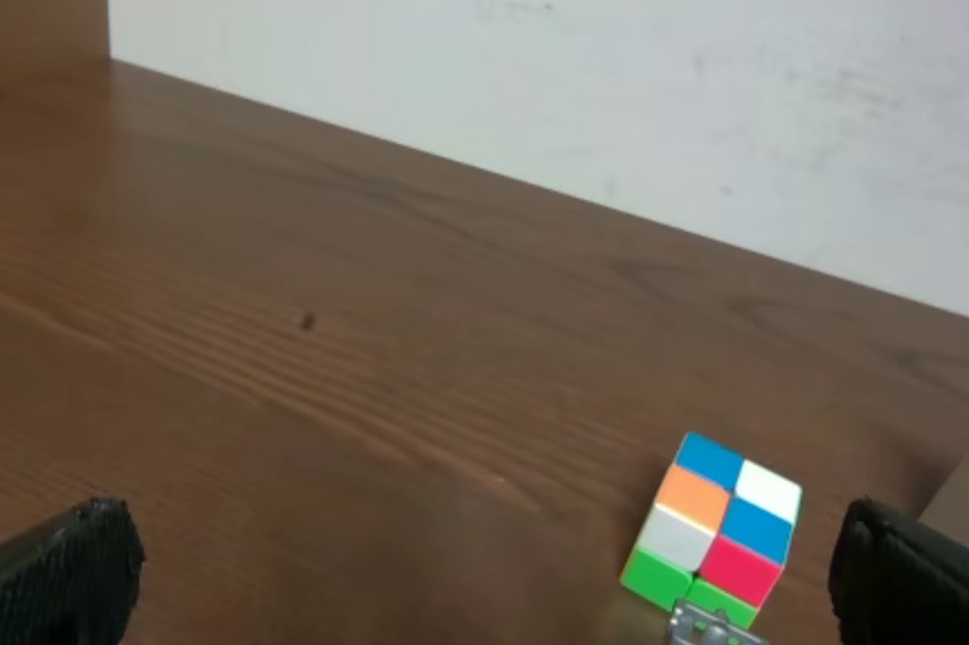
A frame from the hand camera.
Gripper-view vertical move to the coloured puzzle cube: down
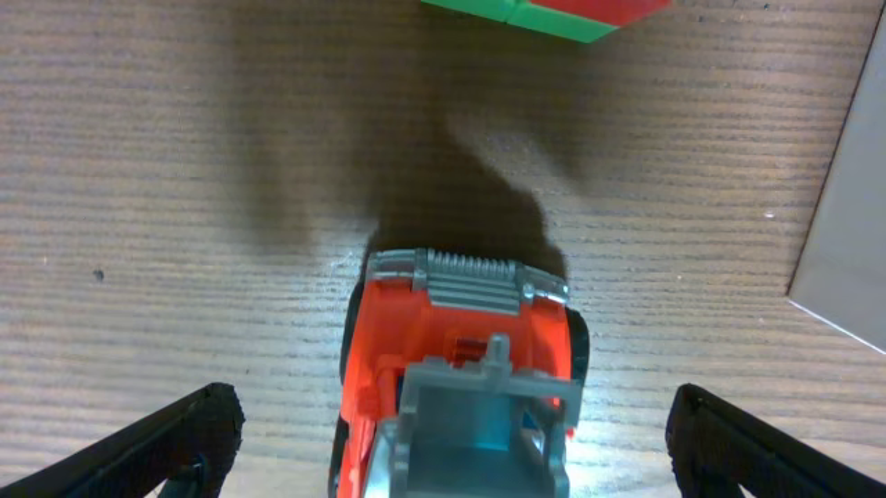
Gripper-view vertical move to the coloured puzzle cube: up
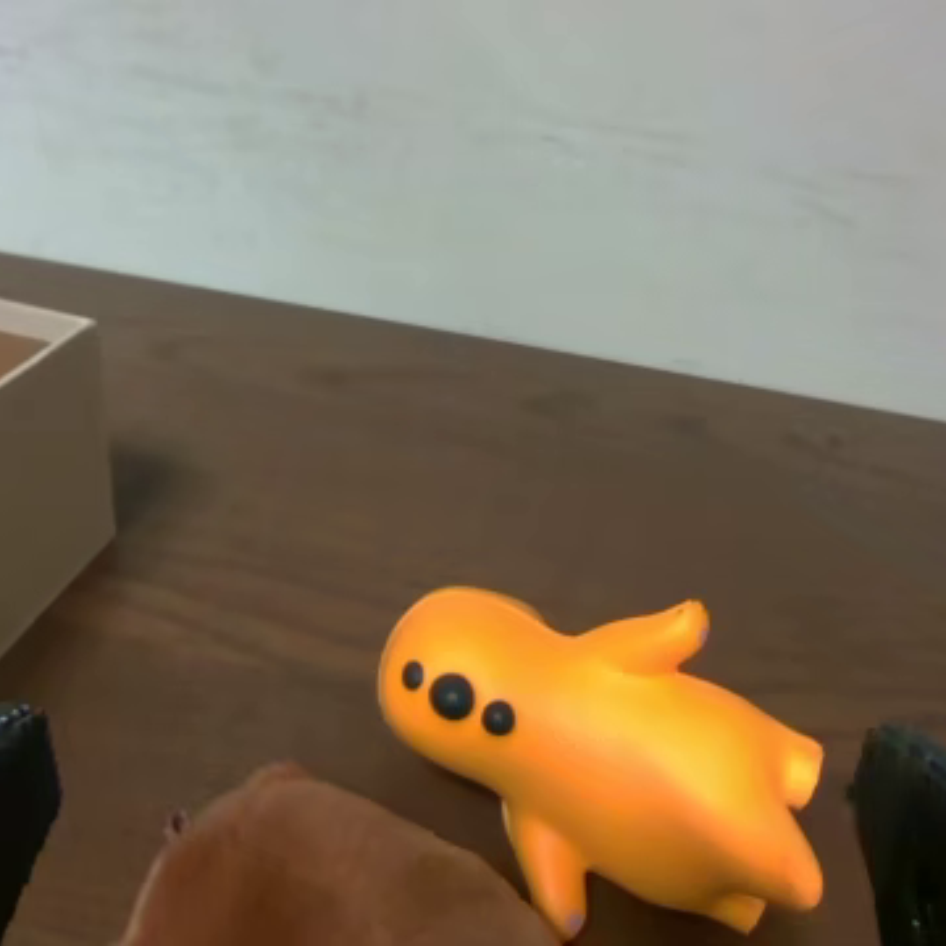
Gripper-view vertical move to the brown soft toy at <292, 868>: down
